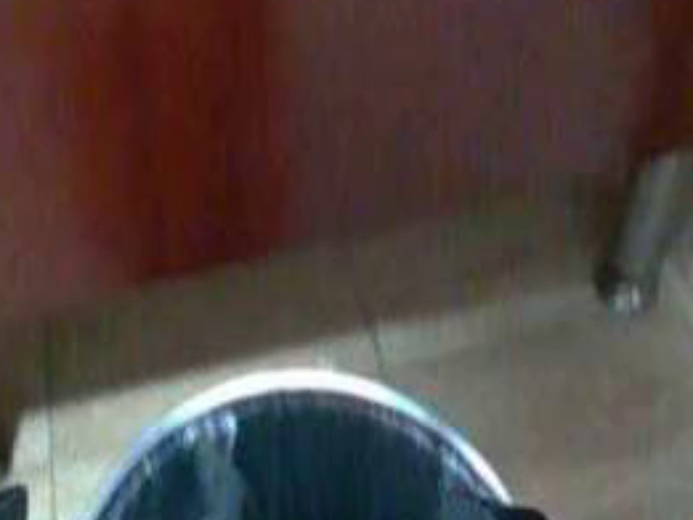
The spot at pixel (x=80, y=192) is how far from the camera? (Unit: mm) approx. 533 mm
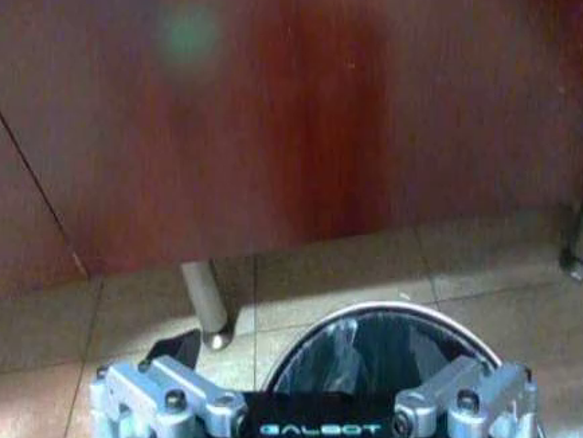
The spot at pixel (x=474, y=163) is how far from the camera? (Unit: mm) approx. 520 mm
